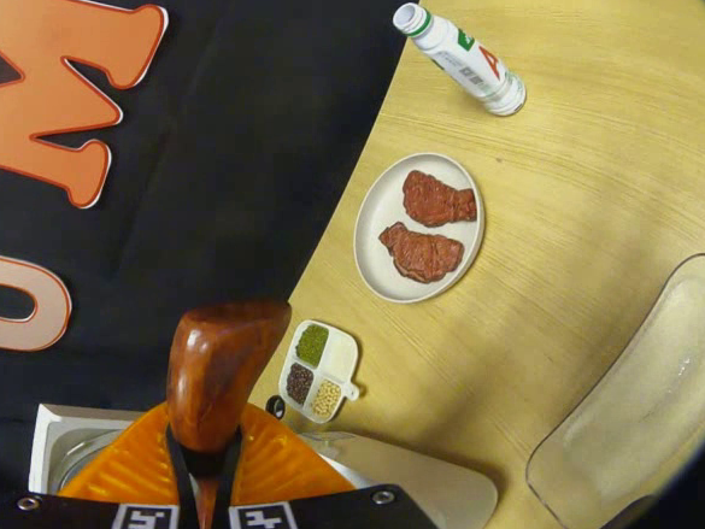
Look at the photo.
The spoon seen at (215, 371) has a depth from the camera of 8.5 cm.
Of the spot at (401, 319) and the spot at (345, 116), the one farther from the camera is the spot at (345, 116).
Of the spot at (285, 256) and the spot at (365, 369), the camera is farther from the spot at (285, 256).
The z-distance from the camera to the spot at (150, 427) is 9.8 cm.
Judging by eye, the spot at (518, 229) is 41.5 cm from the camera.
The spot at (219, 374) has a depth from the camera of 8.6 cm.
